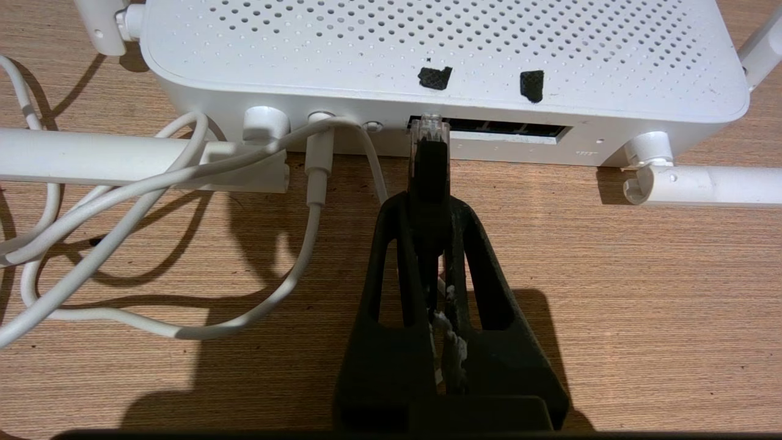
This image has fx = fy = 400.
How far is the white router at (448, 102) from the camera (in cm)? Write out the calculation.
Real span ≈ 18.1 cm
Edge pixels: (172, 102), (749, 102)
Apparent span = 749 - 172 = 577 px
Depth = focal length × real span / apparent span = 400 × 18.1 / 577 = 12.5 cm
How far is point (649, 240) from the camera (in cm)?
15.2
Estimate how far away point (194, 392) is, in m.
0.11
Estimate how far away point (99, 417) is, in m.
0.11
